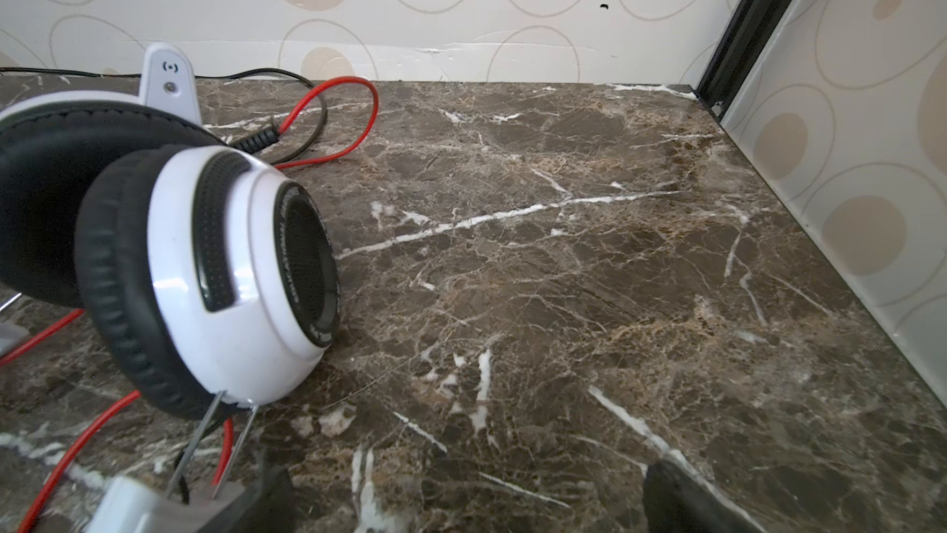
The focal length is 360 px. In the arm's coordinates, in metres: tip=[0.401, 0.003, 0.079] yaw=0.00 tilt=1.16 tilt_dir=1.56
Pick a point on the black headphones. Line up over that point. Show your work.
Black headphones: pixel (124, 218)
Where the gripper would land: (464, 522)
Offset right in the picture ≈ -0.101 m
Offset up in the picture ≈ 0.059 m
Picture right, in the arm's axes = (cos(yaw), sin(yaw)) = (cos(0.00), sin(0.00)) = (1.000, 0.000)
Picture up, in the arm's axes = (-sin(yaw), cos(yaw)) = (0.000, 1.000)
Move = offset right * picture right + offset up * picture up = -0.101 * (1.000, 0.000) + 0.059 * (0.000, 1.000) = (-0.101, 0.059) m
New position = tip + move = (0.401, 0.003) + (-0.101, 0.059) = (0.300, 0.062) m
Length of the move = sqrt((-0.101)^2 + 0.059^2) = 0.117 m
Lined up before the move (within 0.02 m)? 0.117 >= 0.02, so no
